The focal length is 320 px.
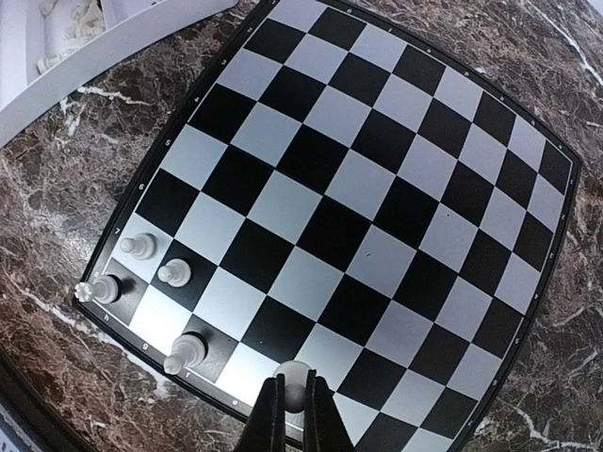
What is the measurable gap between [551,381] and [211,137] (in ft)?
1.033

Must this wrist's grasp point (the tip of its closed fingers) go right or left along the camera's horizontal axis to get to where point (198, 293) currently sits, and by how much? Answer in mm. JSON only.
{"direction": "left", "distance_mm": 54}

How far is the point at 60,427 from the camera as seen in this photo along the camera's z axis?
18.0cm

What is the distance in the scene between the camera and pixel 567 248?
19.3 centimetres

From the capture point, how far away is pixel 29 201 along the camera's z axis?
0.652 ft

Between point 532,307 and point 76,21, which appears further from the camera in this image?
point 76,21

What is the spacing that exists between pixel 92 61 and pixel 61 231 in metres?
0.130

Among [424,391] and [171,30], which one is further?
[171,30]

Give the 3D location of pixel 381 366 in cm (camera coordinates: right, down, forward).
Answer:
(5.1, 8.1, 17.1)

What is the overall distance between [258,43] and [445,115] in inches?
5.18

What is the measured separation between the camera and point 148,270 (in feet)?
0.581

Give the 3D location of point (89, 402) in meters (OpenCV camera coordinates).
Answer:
(-0.152, 0.131, 0.184)

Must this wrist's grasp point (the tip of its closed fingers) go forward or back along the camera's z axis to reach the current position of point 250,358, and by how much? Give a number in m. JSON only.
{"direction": "forward", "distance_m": 0.078}

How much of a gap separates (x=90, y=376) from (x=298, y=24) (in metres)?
0.290

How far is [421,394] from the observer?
0.169 m

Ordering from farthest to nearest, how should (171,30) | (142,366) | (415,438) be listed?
1. (171,30)
2. (142,366)
3. (415,438)

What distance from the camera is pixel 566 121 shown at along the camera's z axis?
204 mm

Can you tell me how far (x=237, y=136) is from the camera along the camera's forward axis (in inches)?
7.27

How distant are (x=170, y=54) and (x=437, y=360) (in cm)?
28.1

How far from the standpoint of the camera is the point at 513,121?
0.186m

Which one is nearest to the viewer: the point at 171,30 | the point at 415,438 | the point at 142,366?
the point at 415,438

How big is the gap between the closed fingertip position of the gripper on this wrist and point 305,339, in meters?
0.080

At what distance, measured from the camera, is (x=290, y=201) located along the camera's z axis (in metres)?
0.180

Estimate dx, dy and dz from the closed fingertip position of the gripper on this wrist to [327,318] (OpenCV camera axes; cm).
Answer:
(1.9, -0.1, 8.0)

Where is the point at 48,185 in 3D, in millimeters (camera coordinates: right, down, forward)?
(-190, -32, 200)

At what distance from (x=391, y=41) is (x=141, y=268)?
220 mm
